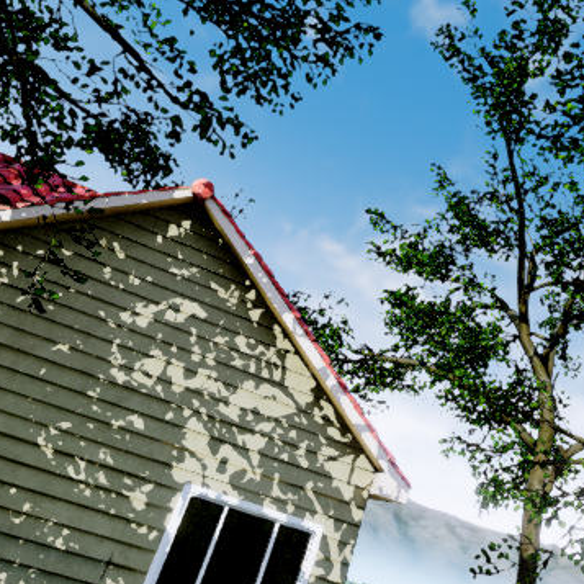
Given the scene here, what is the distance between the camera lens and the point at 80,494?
7185mm

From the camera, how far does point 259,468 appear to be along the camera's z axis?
299 inches

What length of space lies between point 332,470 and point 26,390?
422cm

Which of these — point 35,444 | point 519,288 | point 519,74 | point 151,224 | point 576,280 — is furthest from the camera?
point 519,288

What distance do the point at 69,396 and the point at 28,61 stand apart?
4.14 meters

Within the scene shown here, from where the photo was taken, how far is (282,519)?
7.45 metres

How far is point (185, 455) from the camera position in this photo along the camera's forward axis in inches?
296

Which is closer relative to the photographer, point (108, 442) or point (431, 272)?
point (108, 442)

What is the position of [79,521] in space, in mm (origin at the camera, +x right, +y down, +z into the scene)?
(-2549, 2831, 7092)

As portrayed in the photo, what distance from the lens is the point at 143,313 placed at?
26.2 feet

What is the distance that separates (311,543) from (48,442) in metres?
3.70

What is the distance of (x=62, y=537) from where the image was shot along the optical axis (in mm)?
7015

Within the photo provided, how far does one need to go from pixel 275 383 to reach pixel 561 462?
11374mm

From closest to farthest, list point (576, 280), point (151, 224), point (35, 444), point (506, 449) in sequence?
point (35, 444) → point (151, 224) → point (506, 449) → point (576, 280)

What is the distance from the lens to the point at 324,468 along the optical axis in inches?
304

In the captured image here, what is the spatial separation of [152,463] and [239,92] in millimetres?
5478

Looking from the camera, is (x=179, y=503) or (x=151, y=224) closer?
(x=179, y=503)

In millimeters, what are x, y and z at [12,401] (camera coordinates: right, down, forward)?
(-3480, 1390, 7401)

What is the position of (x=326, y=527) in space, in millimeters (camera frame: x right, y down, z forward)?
(541, 3314, 7494)

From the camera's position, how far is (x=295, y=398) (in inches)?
314

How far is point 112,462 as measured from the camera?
7.35m

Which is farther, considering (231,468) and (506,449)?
(506,449)

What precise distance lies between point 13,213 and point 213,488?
15.3 feet
